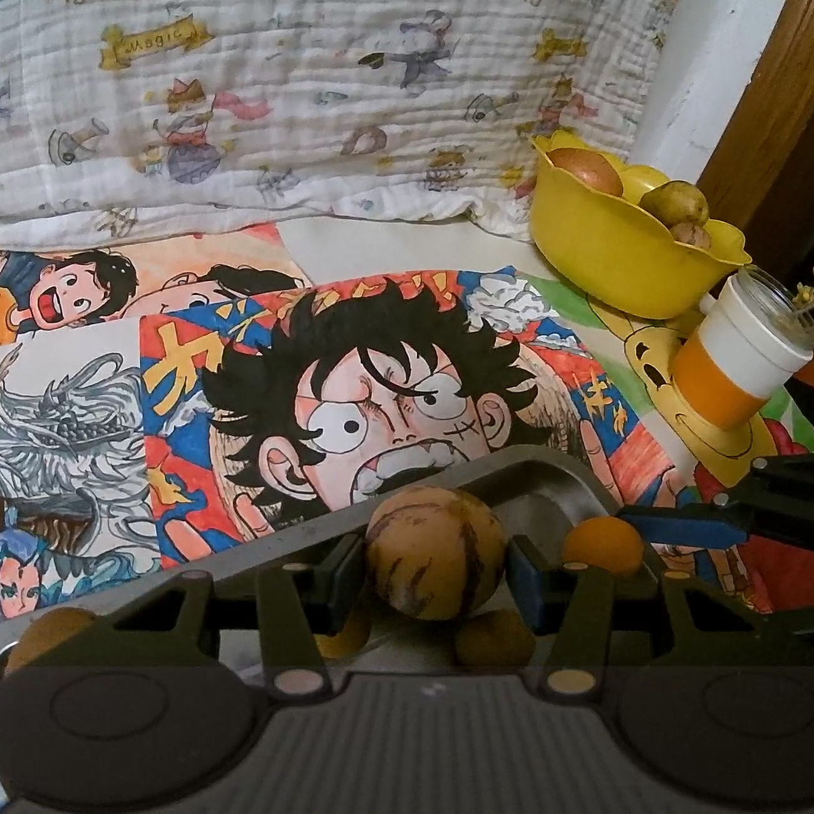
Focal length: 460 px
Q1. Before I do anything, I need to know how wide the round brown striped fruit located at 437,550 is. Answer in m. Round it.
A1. approximately 0.05m

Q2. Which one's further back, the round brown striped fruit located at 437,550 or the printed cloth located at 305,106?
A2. the printed cloth

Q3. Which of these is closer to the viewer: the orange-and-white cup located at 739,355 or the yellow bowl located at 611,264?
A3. the orange-and-white cup

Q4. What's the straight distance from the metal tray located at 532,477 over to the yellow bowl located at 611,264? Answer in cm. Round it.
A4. approximately 19cm

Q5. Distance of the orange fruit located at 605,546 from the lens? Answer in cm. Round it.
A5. approximately 18cm

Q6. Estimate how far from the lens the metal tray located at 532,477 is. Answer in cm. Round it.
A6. approximately 23cm

